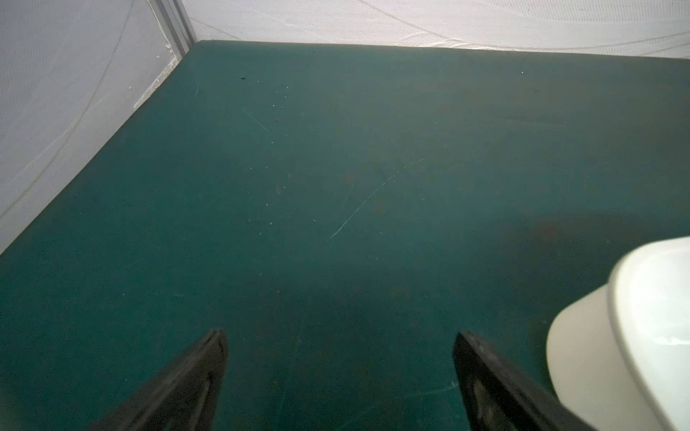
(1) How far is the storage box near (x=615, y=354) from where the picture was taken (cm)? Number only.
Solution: 8.9
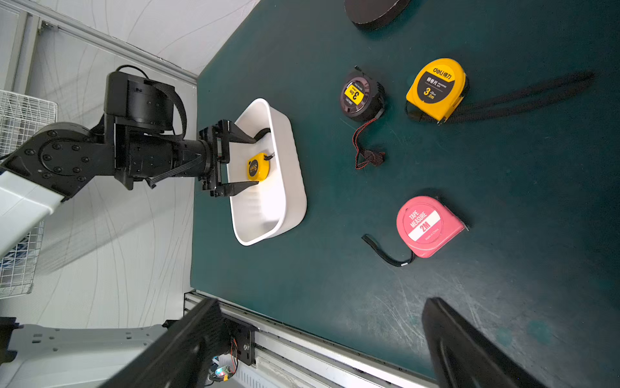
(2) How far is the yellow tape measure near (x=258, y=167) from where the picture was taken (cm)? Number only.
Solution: 46.2
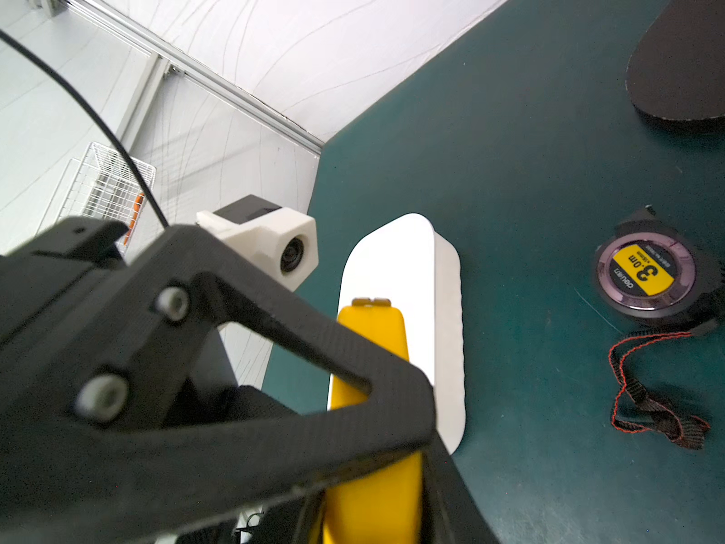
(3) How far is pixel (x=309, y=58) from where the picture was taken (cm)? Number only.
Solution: 59.8
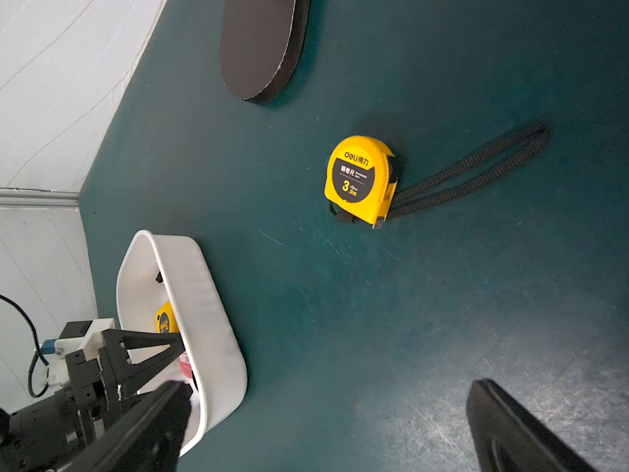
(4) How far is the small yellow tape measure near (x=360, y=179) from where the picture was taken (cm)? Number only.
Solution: 22.7
